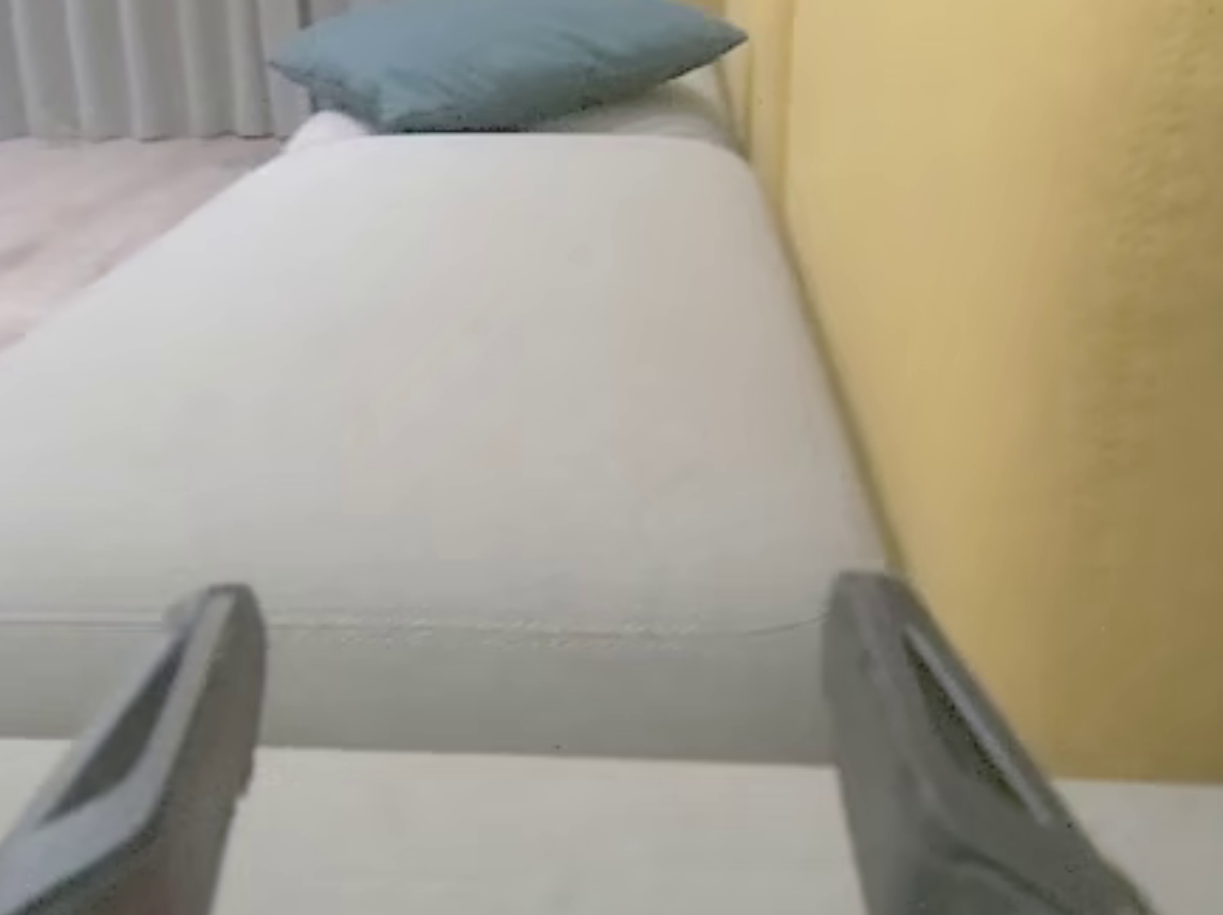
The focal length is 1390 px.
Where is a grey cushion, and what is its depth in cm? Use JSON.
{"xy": [442, 405], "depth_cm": 74.7}
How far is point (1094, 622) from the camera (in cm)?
51.8
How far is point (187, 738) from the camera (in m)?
0.09
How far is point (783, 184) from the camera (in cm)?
140.5
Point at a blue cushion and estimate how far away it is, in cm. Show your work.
Pixel: (478, 57)
Opposite edges: (307, 87), (714, 18)
Apparent size = √((714 − 307)² + (87 − 18)²) = 413 px
Real size ≈ 50.9 cm
Distance = focal length × real size / apparent size = 1390 × 50.9 / 413 = 171.3 cm
